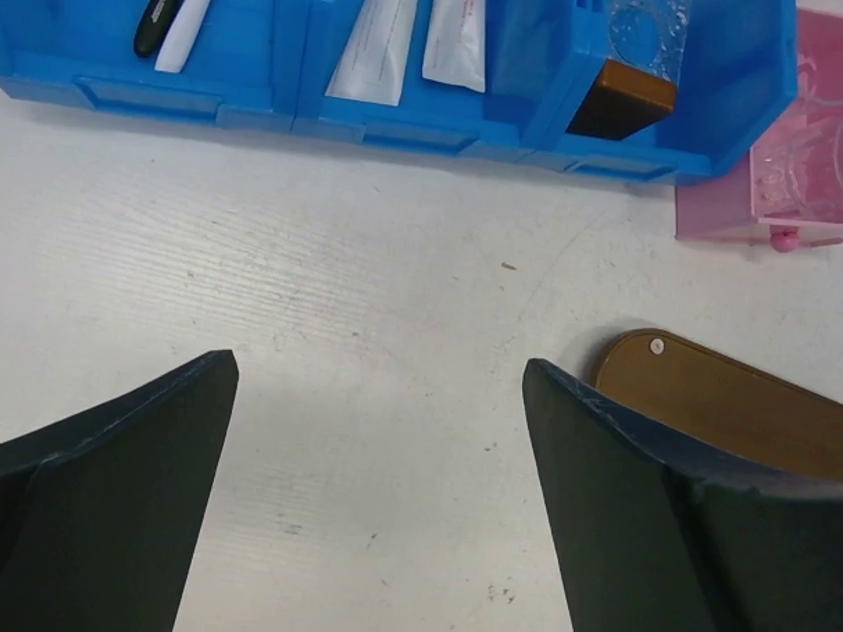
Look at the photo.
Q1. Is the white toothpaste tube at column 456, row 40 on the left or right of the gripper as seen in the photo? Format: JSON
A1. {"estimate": "right"}

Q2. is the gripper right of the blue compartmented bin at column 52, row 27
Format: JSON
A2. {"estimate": true}

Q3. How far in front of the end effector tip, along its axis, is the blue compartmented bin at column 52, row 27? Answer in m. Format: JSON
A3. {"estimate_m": 0.235}

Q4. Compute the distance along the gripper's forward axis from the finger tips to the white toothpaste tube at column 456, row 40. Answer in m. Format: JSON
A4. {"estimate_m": 0.298}

